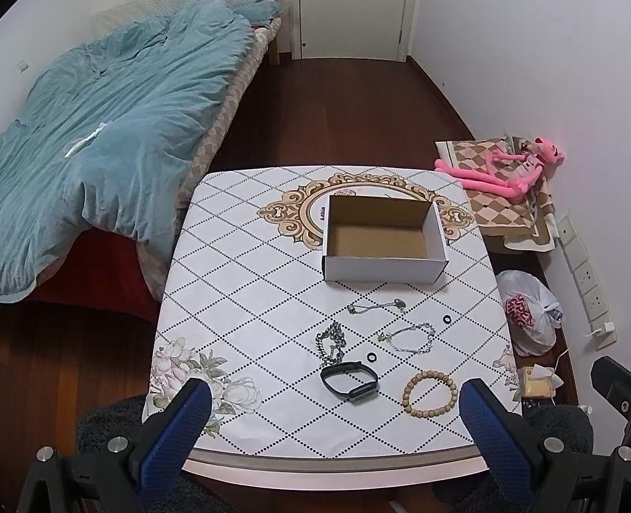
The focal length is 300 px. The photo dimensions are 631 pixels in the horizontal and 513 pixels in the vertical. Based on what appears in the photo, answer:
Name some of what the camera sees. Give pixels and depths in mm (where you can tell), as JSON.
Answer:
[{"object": "black band", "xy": [349, 382]}, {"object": "thin silver bracelet", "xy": [408, 338]}, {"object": "open cardboard box", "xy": [384, 273], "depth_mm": 443}, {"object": "table", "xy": [243, 303], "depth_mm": 452}, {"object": "thick chain", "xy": [331, 342]}, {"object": "wooden bead bracelet", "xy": [430, 395]}]

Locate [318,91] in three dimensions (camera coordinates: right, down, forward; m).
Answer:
(0.008, -1.060, 1.733)

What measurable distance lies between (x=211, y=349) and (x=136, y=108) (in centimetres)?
56.4

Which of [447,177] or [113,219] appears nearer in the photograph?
[113,219]

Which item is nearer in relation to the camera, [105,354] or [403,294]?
[403,294]

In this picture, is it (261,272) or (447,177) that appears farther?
(447,177)

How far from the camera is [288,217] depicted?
21.41 inches

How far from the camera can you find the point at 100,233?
0.49m

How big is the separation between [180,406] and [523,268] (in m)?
1.18

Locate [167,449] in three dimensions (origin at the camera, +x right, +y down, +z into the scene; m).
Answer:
(-0.046, 0.056, 0.069)

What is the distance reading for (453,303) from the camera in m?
0.44

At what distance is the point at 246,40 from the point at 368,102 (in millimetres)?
880

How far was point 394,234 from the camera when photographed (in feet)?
1.69

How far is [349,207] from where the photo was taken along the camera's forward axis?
0.50 metres

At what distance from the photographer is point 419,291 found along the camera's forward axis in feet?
1.49

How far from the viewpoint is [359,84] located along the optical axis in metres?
1.81

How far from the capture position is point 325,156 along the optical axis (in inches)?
52.53

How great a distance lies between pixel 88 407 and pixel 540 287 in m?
1.58
